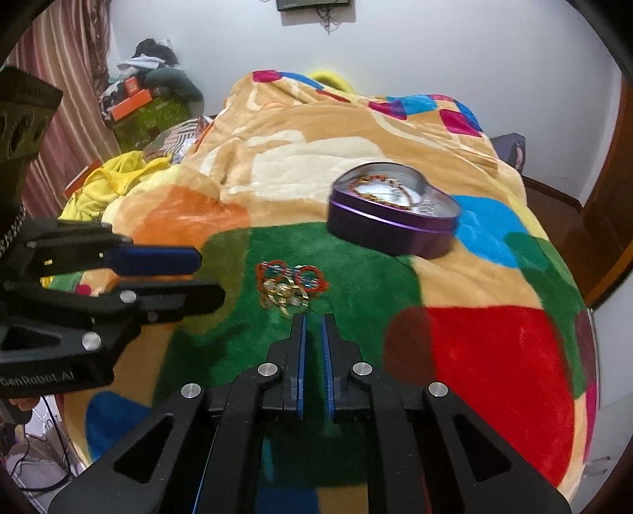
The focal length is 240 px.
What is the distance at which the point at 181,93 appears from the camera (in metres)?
1.222

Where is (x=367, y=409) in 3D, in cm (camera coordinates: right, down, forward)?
(1.9, 4.6, 6.5)

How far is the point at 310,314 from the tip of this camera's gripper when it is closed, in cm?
1.3

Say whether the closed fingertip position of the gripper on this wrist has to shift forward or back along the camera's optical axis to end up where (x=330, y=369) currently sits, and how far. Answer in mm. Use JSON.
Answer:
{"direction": "back", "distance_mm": 49}

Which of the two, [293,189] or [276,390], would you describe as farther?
[293,189]

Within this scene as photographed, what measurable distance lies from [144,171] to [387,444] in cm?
65.3

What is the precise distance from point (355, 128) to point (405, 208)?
0.628 feet

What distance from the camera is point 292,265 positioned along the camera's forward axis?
0.548 feet

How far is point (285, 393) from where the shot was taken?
71 millimetres

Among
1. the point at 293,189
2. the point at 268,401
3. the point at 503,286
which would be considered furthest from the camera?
the point at 293,189

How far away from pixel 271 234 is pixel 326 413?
0.446 ft

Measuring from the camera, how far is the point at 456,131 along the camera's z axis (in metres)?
0.484

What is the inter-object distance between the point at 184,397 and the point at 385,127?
368 millimetres

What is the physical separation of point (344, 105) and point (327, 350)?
391 mm

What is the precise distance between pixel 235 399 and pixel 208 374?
0.061m

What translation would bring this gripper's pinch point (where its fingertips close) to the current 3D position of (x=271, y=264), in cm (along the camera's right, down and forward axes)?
(-2.6, -3.5, 4.0)

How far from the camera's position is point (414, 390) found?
2.70 inches

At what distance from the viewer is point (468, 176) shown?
0.233 meters

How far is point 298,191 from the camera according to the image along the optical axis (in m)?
0.233

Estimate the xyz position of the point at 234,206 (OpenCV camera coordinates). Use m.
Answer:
(-0.069, -0.052, 0.219)

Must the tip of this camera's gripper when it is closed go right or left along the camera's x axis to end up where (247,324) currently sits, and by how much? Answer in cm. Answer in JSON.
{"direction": "left", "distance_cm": 3.7}

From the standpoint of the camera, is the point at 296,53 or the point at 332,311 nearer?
the point at 332,311

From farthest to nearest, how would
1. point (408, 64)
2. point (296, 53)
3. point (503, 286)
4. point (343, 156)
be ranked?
point (296, 53) > point (408, 64) > point (343, 156) > point (503, 286)

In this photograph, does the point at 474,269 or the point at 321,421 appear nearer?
the point at 321,421

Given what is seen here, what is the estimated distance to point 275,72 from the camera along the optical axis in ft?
1.886

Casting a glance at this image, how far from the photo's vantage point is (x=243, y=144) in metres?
0.312

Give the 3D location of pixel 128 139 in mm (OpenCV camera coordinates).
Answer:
(-1258, -855, 1210)
